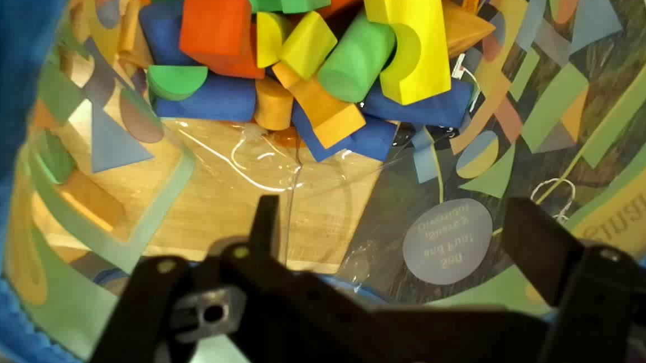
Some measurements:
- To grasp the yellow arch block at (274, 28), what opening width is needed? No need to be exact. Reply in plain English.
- 2 cm, roughly.
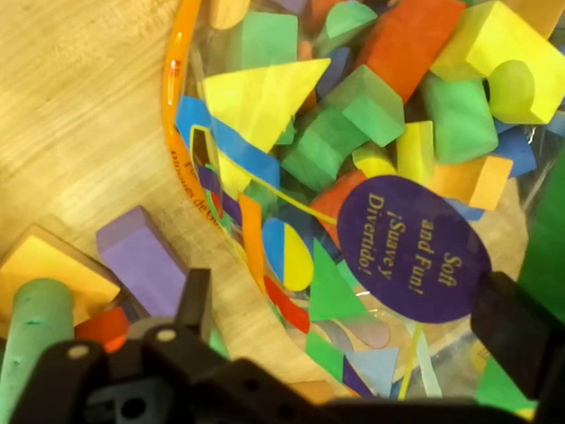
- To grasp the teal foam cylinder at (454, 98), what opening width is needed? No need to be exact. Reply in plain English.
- 4 cm, roughly.
